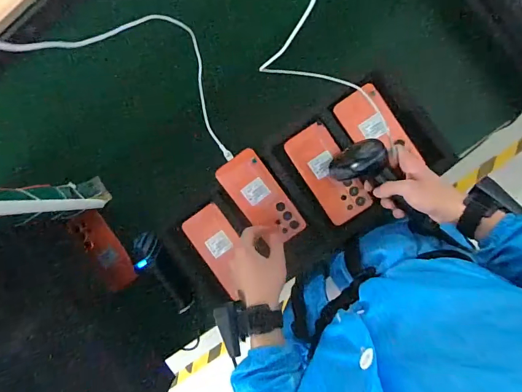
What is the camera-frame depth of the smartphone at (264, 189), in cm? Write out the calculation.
Opposite edges: (230, 159), (289, 238)
Real span parallel to the image plane ≈ 17.4 cm
Span in pixels = √((289 − 230)² + (238 − 159)²) = 99 px
Focal length ≈ 380 px
Depth = focal length × real span ÷ span in pixels = 380 × 17.4 ÷ 99 = 66.8 cm
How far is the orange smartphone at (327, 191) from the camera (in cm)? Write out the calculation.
Opposite edges: (300, 131), (355, 216)
Real span parallel to the image plane ≈ 17.4 cm
Span in pixels = √((355 − 300)² + (216 − 131)²) = 101 px
Depth = focal length × real span ÷ span in pixels = 380 × 17.4 ÷ 101 = 65.5 cm
